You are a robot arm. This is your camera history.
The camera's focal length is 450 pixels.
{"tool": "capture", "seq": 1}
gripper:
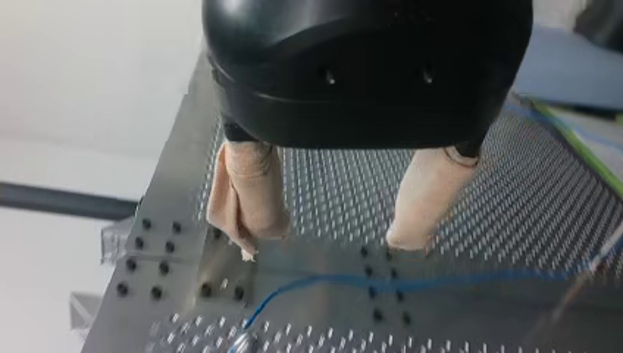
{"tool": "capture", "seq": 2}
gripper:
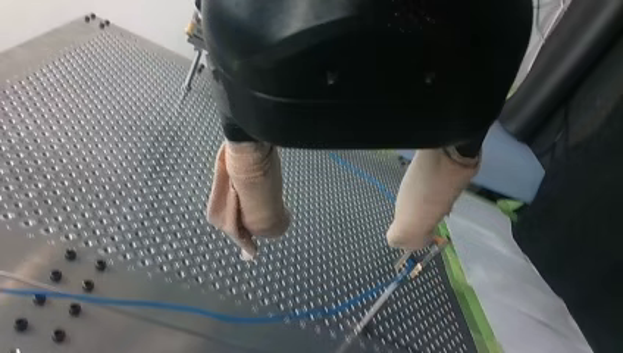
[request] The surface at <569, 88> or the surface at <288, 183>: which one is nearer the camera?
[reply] The surface at <288, 183>.
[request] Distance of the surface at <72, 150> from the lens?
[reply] 0.57m.
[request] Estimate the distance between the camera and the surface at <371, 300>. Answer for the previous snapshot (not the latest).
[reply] 0.46m.
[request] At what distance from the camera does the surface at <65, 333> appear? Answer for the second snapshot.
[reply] 0.38m.
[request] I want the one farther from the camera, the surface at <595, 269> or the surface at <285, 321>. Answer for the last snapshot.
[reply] The surface at <595, 269>.
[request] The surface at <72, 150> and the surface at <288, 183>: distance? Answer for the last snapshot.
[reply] 0.33m.
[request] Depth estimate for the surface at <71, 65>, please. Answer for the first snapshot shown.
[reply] 1.48m.
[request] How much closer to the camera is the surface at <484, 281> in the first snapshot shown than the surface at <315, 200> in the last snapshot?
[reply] 0.23m.
